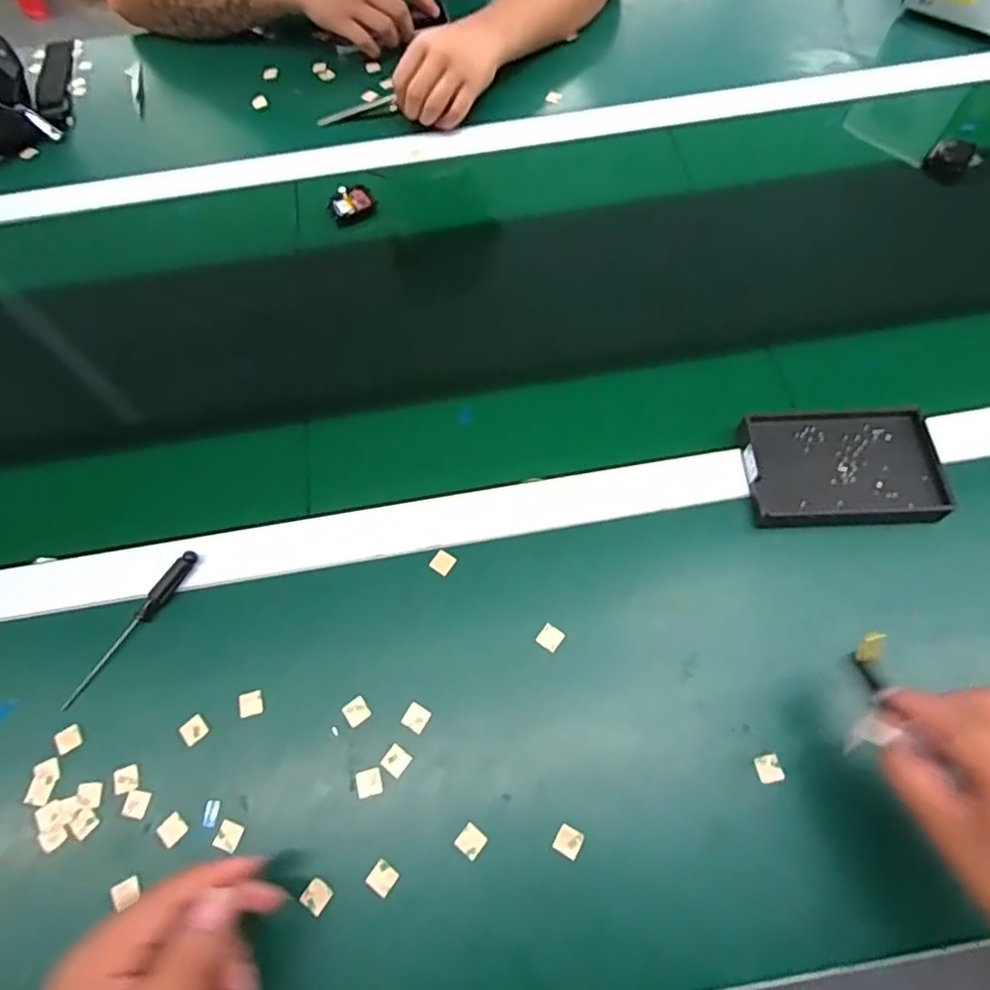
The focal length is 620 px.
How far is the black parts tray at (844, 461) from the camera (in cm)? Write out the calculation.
Opposite edges: (744, 472), (942, 465)
Real size across the line of sight ≈ 15.4 cm
Size in pixels = √((942 − 744)² + (472 − 465)²) = 198 px
Distance = focal length × real size / size in pixels = 620 × 15.4 / 198 = 48.2 cm
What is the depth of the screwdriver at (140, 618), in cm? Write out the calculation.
Opposite edges: (195, 552), (63, 711)
Real size across the line of sight ≈ 15.0 cm
Size in pixels = √((195 − 63)² + (711 − 552)²) = 207 px
Distance = focal length × real size / size in pixels = 620 × 15.0 / 207 = 44.9 cm
